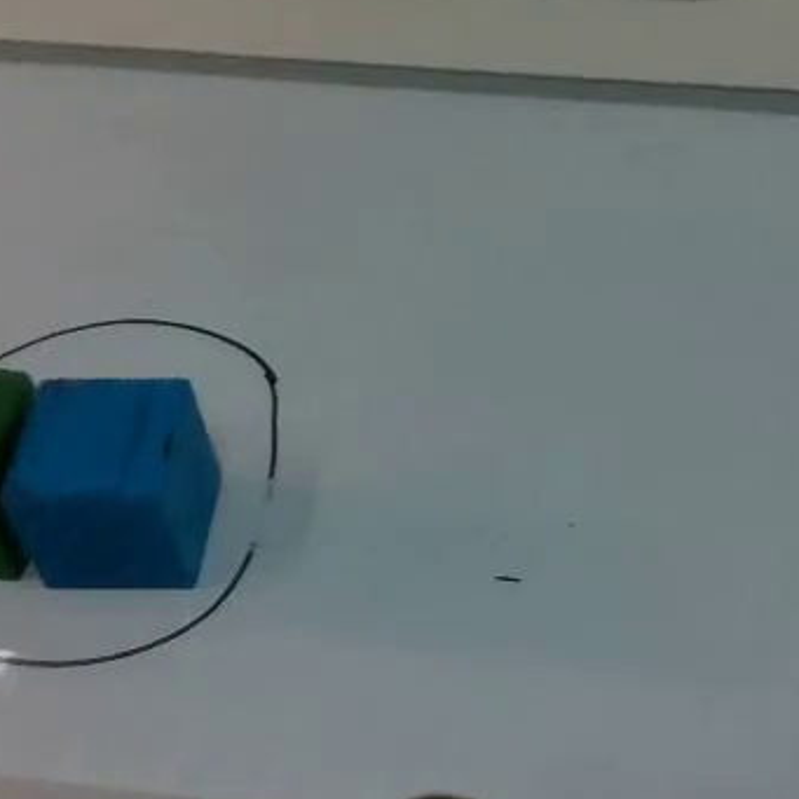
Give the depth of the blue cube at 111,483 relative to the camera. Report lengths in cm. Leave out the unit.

44.2

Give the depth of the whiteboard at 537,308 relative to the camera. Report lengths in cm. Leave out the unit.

56.2

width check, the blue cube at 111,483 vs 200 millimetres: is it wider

no

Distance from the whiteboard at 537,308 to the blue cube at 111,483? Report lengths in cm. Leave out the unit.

19.2

